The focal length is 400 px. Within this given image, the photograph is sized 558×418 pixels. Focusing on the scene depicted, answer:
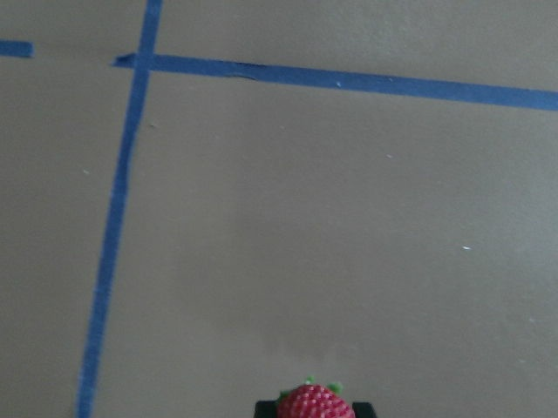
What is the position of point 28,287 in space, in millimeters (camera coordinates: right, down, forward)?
(-142, 45, 226)

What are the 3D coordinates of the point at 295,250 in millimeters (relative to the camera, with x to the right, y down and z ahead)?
(8, 22, 211)

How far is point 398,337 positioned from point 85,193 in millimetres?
185

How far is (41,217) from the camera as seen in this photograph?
229 millimetres

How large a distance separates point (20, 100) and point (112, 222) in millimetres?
95

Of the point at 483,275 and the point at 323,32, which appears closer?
the point at 483,275

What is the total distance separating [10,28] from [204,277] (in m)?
0.194

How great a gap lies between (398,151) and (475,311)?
8.8 cm

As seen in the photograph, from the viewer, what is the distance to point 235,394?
207 mm

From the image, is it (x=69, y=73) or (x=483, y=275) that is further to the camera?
(x=69, y=73)

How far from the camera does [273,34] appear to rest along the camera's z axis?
0.738 feet

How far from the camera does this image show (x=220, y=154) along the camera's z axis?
0.221 m

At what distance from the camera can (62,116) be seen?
0.768ft

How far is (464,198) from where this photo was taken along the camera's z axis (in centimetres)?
20.5

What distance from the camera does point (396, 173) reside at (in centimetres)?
21.0

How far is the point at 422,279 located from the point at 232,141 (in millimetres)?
123

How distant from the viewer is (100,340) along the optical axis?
21.8 centimetres

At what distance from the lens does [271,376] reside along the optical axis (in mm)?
206

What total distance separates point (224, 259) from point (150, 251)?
0.136 ft

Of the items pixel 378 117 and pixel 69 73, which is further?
pixel 69 73

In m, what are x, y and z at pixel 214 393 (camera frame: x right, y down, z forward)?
(-0.034, 0.096, 0.208)
